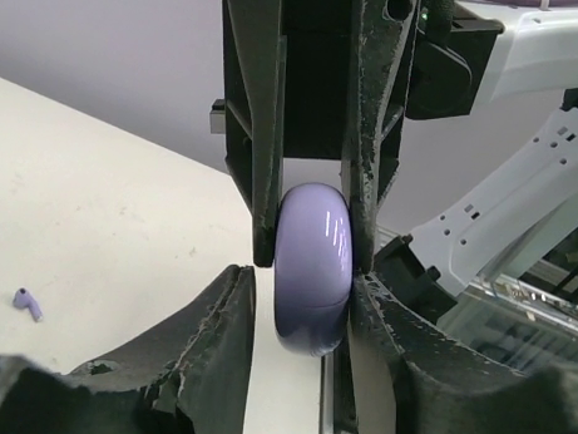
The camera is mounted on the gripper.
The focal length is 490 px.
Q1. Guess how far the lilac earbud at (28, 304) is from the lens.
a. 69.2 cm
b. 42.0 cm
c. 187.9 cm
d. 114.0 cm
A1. b

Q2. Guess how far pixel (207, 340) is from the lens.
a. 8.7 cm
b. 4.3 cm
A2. a

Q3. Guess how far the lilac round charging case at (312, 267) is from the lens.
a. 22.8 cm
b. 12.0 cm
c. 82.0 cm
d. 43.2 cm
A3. b

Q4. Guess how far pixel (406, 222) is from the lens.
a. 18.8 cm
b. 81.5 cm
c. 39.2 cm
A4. b

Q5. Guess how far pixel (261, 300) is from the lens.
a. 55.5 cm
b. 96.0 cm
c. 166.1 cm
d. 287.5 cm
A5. a

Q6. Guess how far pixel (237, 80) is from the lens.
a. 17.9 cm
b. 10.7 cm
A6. a

